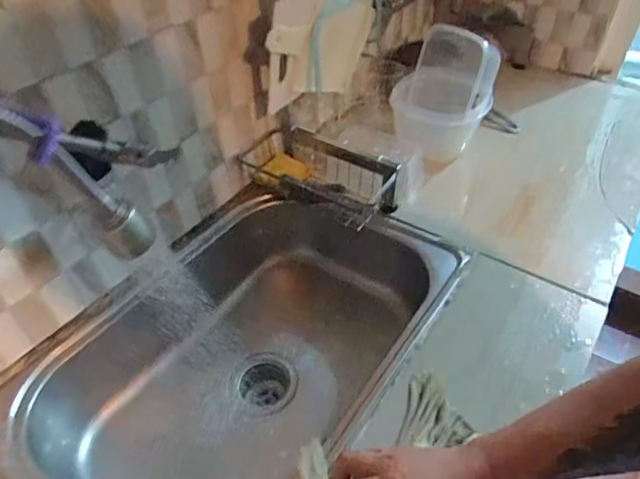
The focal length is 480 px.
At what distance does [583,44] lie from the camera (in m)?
1.00

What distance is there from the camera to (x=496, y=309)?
64.9 cm

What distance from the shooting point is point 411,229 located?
77.1 centimetres

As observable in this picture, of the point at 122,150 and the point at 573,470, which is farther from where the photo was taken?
the point at 122,150

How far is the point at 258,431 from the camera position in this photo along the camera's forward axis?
0.69m

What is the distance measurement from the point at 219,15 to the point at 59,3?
22.6 centimetres

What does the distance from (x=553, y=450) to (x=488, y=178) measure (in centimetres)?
61.0

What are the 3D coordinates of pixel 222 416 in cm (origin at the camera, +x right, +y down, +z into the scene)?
(-14.5, 26.4, 70.9)

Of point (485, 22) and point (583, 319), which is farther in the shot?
point (485, 22)

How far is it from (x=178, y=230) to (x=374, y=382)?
0.38 metres

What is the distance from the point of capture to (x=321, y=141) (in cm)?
79.0

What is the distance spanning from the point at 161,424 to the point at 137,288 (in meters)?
0.20

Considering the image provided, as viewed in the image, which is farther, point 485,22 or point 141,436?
point 485,22

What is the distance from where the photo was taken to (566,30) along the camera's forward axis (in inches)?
38.01

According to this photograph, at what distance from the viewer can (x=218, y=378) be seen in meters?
0.74

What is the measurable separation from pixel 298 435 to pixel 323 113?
0.55 metres

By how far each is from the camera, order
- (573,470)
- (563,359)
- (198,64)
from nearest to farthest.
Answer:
(573,470), (563,359), (198,64)

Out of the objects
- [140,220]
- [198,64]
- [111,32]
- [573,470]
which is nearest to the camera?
[573,470]

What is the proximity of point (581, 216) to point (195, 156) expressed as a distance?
620mm

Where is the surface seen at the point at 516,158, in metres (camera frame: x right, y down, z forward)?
(0.387, -0.159, 0.938)

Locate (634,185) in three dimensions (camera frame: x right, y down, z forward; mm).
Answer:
(514, -89, 778)

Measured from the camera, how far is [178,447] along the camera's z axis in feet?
2.25

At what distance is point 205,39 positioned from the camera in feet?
2.13
